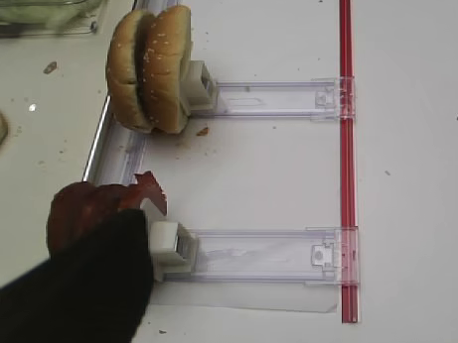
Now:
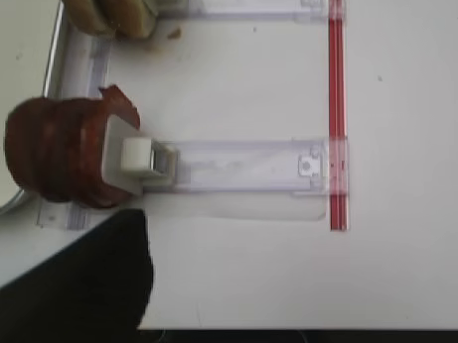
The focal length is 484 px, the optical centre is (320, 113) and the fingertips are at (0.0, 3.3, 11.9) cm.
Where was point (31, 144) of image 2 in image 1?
[71, 222]
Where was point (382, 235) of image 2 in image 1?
[394, 328]
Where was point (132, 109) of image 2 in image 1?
[162, 195]
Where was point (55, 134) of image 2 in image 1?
[92, 215]
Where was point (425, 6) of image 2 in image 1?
[427, 108]
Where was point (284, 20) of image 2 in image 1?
[300, 119]
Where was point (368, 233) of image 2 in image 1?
[380, 326]
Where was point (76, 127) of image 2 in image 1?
[113, 208]
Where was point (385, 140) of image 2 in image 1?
[394, 232]
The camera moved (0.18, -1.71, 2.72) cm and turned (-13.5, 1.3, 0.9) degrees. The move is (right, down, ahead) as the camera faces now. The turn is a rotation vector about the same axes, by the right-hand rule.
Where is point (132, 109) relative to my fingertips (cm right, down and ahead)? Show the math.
Same point in image 1: (162, 195)
Lens distortion: small
Corrected for the turn = (162, 195) rotated by (13.5, -1.3, -0.9) degrees = (152, 83)
Parallax in y = 83 − 109 = -26 px
Pixels from centre = 83 − 113 = -30 px
Depth = (focal length × move down − pixels from centre × move ahead) ÷ parallax = (484 × (-1.71) − (-30) × 2.72) ÷ (-26) = (-827.64 − (-81.6)) ÷ (-26) = -746.04 ÷ (-26) = 28.7 cm
Right of the camera = (x − centre x) × depth ÷ focal length = (132 − 320) × 28.7 ÷ 484 = -11.1 cm
Down from the camera = (y − centre y) × depth ÷ focal length = (109 − 113) × 28.7 ÷ 484 = -0.2 cm
Offset = (right, down, depth) − fingertips = (-11.1, -0.2, 28.7) − (0.0, 3.3, 11.9) = (-11.1, -3.5, 16.8) cm
Between the fingers? no
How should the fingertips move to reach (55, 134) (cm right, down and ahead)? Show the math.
Same point in image 1: (92, 215)
Lens distortion: small
Corrected for the turn = (92, 215) rotated by (13.5, -1.3, -0.9) degrees = (84, 104)
Parallax in y = 104 − 134 = -30 px
Pixels from centre = 104 − 113 = -9 px
Depth = (focal length × move down − pixels from centre × move ahead) ÷ parallax = (484 × (-1.71) − (-9) × 2.72) ÷ (-30) = (-827.64 − (-24.48)) ÷ (-30) = -803.16 ÷ (-30) = 26.8 cm
Right of the camera = (x − centre x) × depth ÷ focal length = (55 − 320) × 26.8 ÷ 484 = -14.7 cm
Down from the camera = (y − centre y) × depth ÷ focal length = (134 − 113) × 26.8 ÷ 484 = 1.2 cm
Offset = (right, down, depth) − fingertips = (-14.7, 1.2, 26.8) − (0.0, 3.3, 11.9) = (-14.7, -2.1, 14.9) cm
Between the fingers? no
